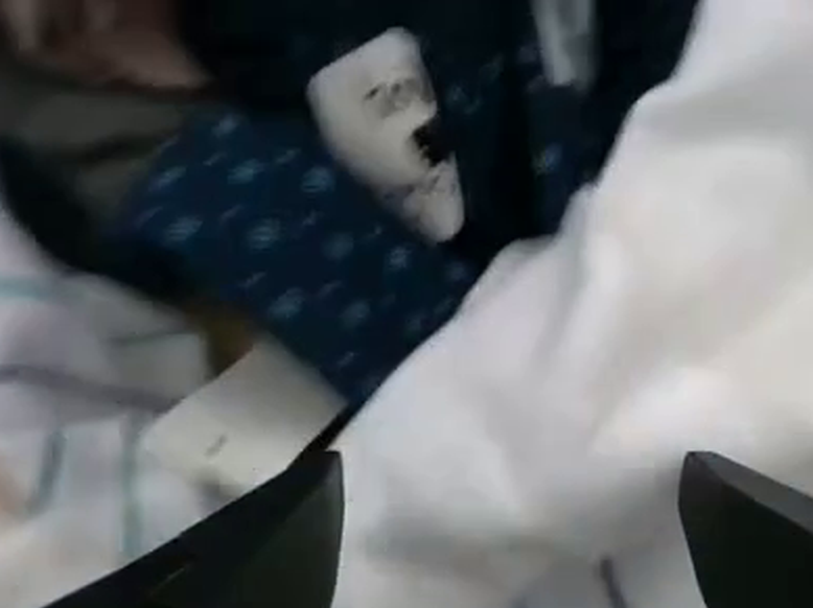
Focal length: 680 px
Query: Do you know how wide the small white tag seen at column 373, row 95 is (mm)?
Result: 23
Query: So how long's the small white tag seen at column 373, row 95 (mm)?
Result: 41
Query: I'd like the distance from the camera to the small white tag seen at column 373, row 95. [mm]
Result: 153
